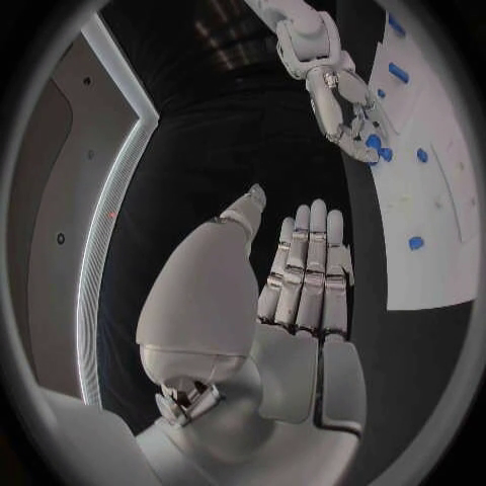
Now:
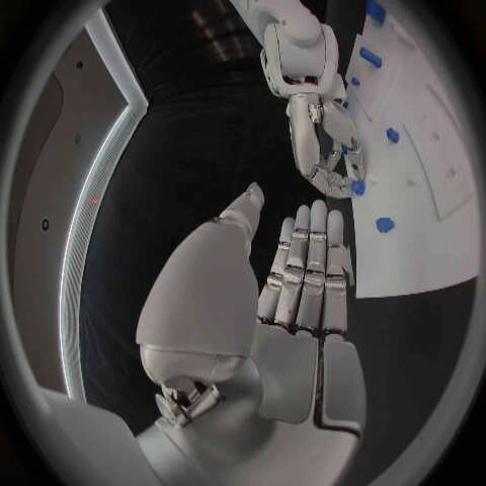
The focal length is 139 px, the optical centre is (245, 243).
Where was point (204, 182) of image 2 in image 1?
[219, 192]
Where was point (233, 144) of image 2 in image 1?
[246, 151]
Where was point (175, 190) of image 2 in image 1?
[190, 201]
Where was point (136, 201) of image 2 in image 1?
[151, 213]
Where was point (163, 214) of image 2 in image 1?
[179, 225]
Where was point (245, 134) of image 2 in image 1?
[258, 140]
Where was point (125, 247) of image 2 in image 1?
[141, 258]
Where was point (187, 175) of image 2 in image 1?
[202, 185]
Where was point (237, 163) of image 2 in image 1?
[251, 171]
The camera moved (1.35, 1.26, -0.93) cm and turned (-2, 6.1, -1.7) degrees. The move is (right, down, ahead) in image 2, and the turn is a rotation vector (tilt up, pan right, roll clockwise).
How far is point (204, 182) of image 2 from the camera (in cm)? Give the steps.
Match in image 1: (219, 192)
Lens distortion: too large to triangulate
Estimated depth ≈ 76.5 cm
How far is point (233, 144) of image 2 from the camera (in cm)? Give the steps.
Match in image 1: (246, 151)
Lens distortion: too large to triangulate
Estimated depth ≈ 81.1 cm
